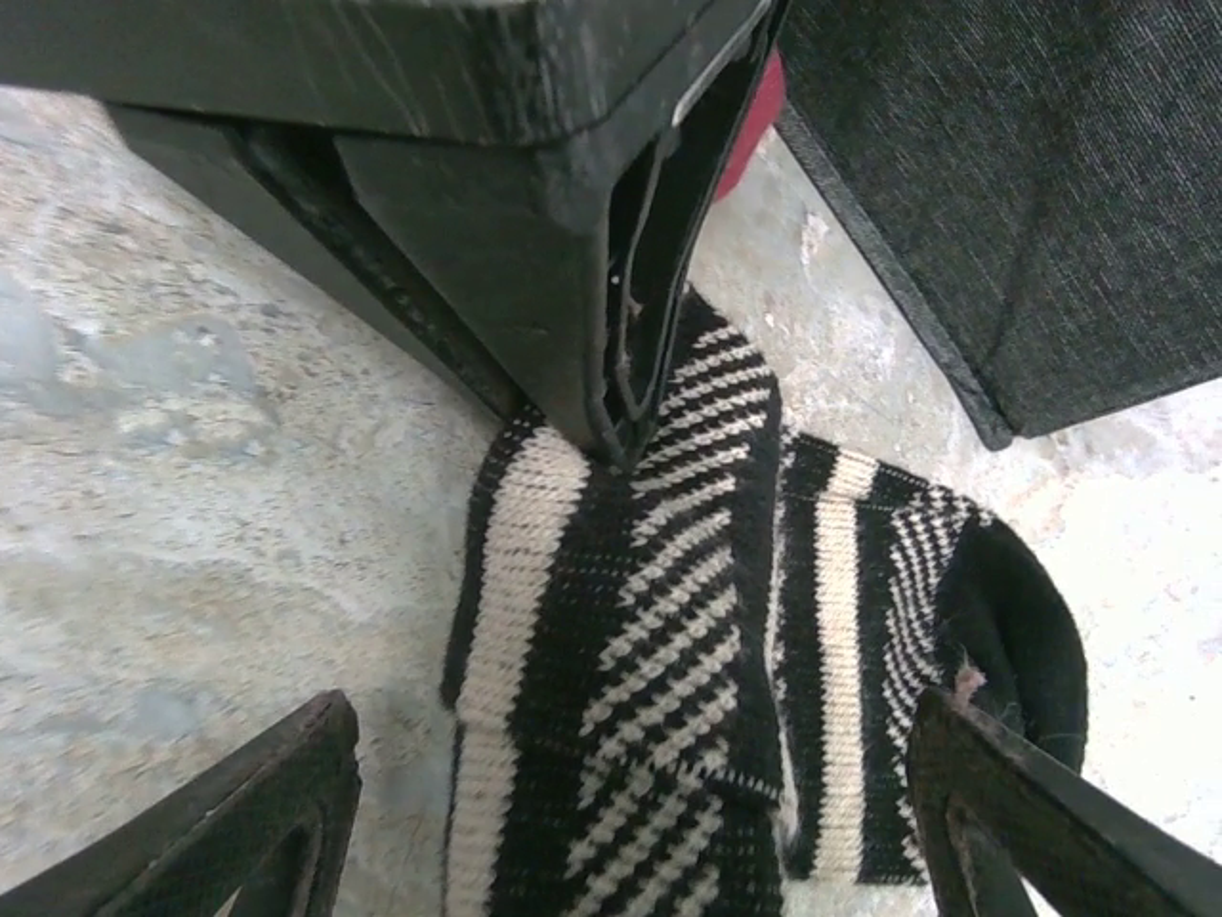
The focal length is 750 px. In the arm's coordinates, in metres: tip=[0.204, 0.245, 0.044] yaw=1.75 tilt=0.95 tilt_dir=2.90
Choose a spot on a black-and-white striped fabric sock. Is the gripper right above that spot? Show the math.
Black-and-white striped fabric sock: at (701, 639)
Where the gripper would land: (596, 735)
Error right in the picture ≈ 0.013 m
Error up in the picture ≈ 0.013 m
Picture right, in the arm's axes = (cos(yaw), sin(yaw)) = (cos(1.75), sin(1.75)) = (-0.178, 0.984)
Picture up, in the arm's axes = (-sin(yaw), cos(yaw)) = (-0.984, -0.178)
Move = error right * picture right + error up * picture up = 0.013 * (-0.178, 0.984) + 0.013 * (-0.984, -0.178) = (-0.015, 0.010) m
Target = tip + move = (0.204, 0.245) + (-0.015, 0.010) = (0.189, 0.255) m
Distance to move = sqrt((-0.015)^2 + 0.010^2) = 0.018 m
Lined up (within 0.02 m)? 0.018 < 0.02, so yes
